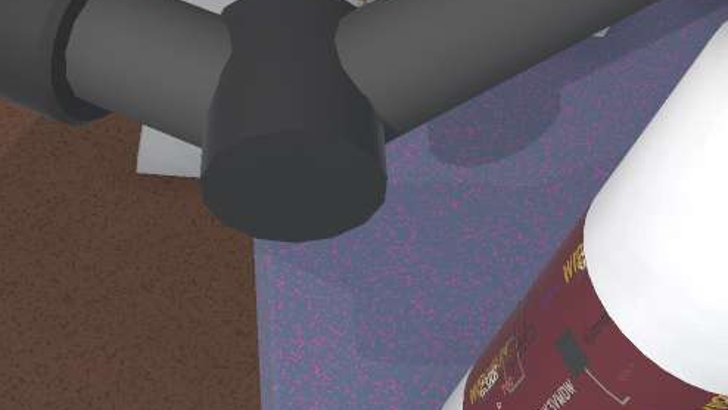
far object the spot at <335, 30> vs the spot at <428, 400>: the spot at <428, 400>
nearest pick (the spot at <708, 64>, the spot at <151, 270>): the spot at <708, 64>
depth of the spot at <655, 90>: 0.615 meters
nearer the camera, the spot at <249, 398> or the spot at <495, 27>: the spot at <495, 27>
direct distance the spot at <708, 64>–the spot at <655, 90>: 0.373 meters
